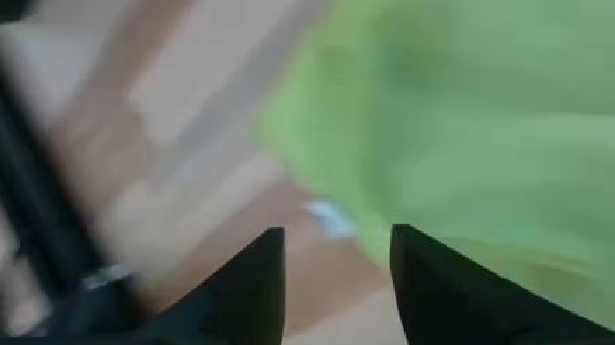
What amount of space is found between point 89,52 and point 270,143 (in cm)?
15.3

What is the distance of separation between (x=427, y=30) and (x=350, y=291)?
125mm

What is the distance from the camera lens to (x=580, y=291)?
0.171 metres

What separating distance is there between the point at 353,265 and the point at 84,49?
0.736ft

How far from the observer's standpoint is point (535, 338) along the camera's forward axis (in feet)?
0.188

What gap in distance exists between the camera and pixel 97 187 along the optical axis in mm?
315

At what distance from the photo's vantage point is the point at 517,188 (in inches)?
6.92

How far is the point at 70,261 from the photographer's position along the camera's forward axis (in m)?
0.319

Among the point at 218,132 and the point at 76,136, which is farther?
the point at 76,136

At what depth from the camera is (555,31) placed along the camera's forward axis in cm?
16.1

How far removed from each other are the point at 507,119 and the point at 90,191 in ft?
0.905

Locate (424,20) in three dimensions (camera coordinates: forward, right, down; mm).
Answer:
(182, 47, -61)

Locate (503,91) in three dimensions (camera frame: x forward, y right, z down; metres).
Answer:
(0.173, 0.074, -0.030)

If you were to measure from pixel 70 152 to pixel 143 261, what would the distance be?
0.326 feet

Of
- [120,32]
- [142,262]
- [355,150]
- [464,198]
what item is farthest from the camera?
[142,262]

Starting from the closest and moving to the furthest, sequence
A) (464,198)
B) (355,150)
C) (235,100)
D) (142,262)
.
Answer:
(464,198) < (355,150) < (235,100) < (142,262)

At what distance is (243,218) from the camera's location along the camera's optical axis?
250 millimetres

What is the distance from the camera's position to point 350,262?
0.726 feet

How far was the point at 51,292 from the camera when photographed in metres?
0.340

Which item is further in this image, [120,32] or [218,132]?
[120,32]

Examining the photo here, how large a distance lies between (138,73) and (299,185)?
0.419ft

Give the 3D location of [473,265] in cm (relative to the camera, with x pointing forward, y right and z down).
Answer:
(8.2, 3.0, 1.7)

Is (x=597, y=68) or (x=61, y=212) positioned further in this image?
(x=61, y=212)
